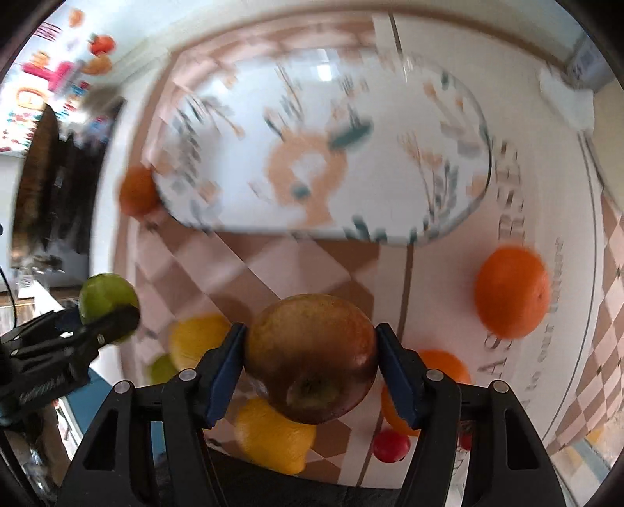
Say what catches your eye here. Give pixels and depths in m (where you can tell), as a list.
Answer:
- white box (564,98)
- red-brown apple (312,355): 0.087 m
- patterned white bowl (312,136): 0.159 m
- small red tomato (390,445): 0.148 m

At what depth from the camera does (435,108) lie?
0.135 meters

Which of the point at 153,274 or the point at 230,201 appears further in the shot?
the point at 153,274

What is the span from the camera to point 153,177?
0.174 m

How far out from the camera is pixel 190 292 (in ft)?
0.642

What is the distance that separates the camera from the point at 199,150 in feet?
0.599

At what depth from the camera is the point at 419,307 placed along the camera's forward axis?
0.151m

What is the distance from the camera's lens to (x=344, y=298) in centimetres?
16.3

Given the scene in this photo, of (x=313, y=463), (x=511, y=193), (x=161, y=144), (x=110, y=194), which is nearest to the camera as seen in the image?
(x=511, y=193)

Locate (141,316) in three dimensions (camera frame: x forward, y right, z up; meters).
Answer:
(0.216, -0.187, -0.057)

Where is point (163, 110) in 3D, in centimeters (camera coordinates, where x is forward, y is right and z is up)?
(20.9, -17.9, 18.9)

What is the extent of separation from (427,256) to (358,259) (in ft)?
0.156

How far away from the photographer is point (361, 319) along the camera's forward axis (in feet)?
0.327

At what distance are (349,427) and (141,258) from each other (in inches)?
10.25

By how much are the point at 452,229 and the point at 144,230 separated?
0.931 feet

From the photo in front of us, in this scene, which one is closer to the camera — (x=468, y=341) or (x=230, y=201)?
(x=468, y=341)

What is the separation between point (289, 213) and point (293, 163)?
0.123ft

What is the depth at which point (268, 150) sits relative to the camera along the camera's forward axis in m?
0.168
